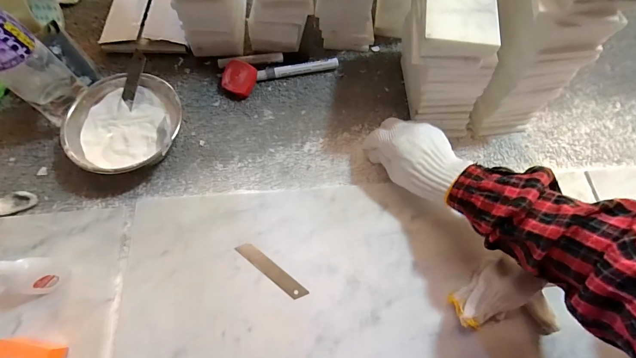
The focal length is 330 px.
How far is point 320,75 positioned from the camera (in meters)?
0.53

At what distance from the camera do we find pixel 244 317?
376mm

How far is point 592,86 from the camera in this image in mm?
534

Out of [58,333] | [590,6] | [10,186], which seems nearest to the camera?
[590,6]

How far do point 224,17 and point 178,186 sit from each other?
24.8 cm

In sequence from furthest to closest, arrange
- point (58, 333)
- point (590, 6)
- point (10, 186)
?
point (10, 186) > point (58, 333) > point (590, 6)

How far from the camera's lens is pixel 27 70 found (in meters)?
0.42

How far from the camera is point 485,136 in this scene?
1.599 ft

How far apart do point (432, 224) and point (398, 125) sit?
134 millimetres

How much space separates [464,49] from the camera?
34.4 centimetres

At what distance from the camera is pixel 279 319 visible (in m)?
0.38

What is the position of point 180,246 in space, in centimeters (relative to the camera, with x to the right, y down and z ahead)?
(-17.1, 8.4, 40.7)

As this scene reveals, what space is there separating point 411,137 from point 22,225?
1.602 feet

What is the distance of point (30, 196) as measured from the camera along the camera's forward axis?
1.398 feet

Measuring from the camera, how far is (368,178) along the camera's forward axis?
0.46m

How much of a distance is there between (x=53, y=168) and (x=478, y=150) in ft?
1.97

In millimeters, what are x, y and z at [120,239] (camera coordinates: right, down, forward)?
(-248, 75, 410)

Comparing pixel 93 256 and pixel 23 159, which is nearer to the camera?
pixel 93 256

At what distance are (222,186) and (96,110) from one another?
205mm

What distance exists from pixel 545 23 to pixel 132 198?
52.3cm

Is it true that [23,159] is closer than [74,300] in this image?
No

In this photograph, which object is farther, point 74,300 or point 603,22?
point 74,300

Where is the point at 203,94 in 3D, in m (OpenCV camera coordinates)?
(-0.177, -0.131, 0.507)
